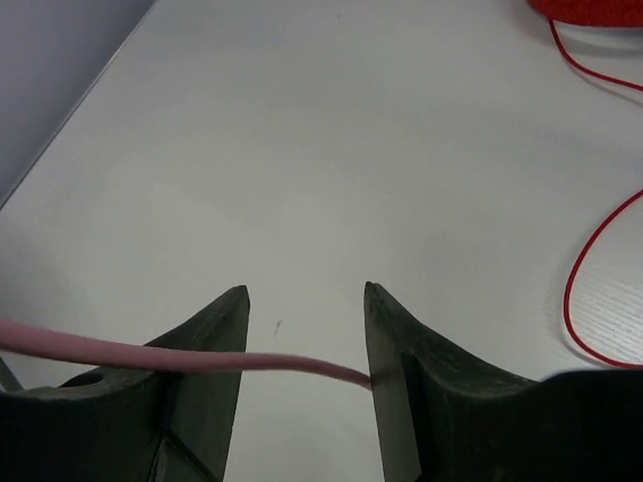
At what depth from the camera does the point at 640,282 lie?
266 millimetres

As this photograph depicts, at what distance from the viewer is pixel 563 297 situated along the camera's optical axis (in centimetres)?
27.9

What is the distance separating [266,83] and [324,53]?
0.215 ft

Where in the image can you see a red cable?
(600, 231)

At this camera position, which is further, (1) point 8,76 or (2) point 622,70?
(1) point 8,76

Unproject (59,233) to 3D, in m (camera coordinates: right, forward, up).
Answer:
(-0.292, 0.494, 0.008)

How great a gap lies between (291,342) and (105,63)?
0.54m

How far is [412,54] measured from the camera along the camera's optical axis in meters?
0.40

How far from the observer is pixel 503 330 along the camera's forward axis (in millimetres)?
285

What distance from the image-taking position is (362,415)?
0.30 metres

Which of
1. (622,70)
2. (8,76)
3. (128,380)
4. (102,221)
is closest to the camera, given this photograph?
(128,380)

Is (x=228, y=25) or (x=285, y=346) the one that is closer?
(x=285, y=346)

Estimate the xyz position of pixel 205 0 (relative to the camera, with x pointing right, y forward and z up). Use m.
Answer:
(-0.146, 0.558, 0.304)

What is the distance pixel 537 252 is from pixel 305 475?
0.21 meters

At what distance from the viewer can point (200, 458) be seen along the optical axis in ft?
0.30

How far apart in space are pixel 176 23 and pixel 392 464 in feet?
1.98

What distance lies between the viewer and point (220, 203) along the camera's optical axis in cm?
41.9

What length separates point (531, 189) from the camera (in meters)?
0.31
